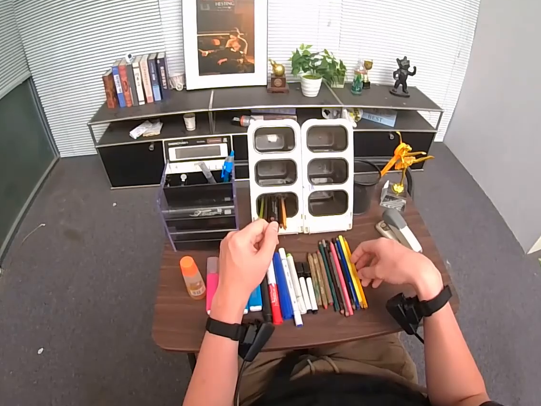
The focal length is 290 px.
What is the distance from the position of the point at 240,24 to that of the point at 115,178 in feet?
4.116

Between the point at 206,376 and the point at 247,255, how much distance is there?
0.650 ft

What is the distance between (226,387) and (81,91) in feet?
7.107

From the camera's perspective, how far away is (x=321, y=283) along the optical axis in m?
0.528

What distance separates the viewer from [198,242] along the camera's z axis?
1.906ft

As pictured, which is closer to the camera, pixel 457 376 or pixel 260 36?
pixel 457 376

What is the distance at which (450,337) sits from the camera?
1.149ft

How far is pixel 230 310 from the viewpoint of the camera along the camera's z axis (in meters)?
0.415

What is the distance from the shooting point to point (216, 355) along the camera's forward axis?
38.9 cm

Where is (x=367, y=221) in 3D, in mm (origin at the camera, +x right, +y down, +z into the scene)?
(222, 44, 649)

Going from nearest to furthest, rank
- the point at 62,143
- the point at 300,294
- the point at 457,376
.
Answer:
1. the point at 457,376
2. the point at 300,294
3. the point at 62,143

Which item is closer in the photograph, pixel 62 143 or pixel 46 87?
pixel 46 87

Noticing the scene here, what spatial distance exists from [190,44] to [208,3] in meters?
0.284

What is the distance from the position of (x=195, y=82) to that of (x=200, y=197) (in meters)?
1.423

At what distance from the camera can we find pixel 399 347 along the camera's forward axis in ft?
1.772

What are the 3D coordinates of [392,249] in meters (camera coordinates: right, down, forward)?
(0.194, 0.076, 0.437)

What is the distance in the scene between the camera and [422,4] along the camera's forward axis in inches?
65.53

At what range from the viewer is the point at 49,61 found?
149.1 cm

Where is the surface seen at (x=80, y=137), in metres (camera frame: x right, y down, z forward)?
(-1.484, -0.494, 1.901)

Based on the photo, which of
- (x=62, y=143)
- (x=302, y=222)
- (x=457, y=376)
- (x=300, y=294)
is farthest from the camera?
(x=62, y=143)

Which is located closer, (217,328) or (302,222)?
(217,328)

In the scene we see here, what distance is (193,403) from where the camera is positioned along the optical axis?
13.96 inches

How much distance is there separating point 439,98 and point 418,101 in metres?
0.559
